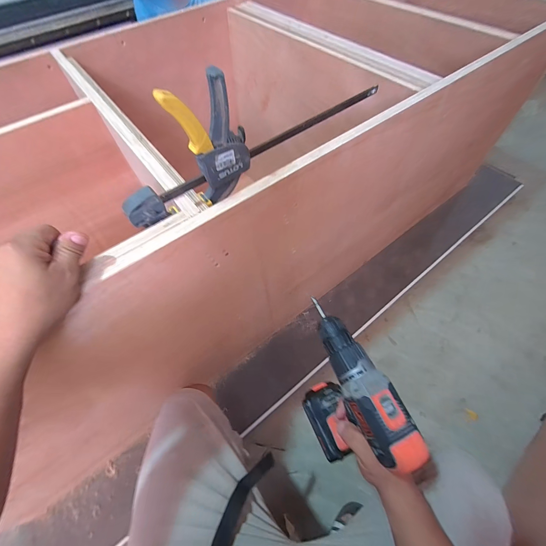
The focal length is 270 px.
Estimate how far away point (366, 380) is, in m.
0.357
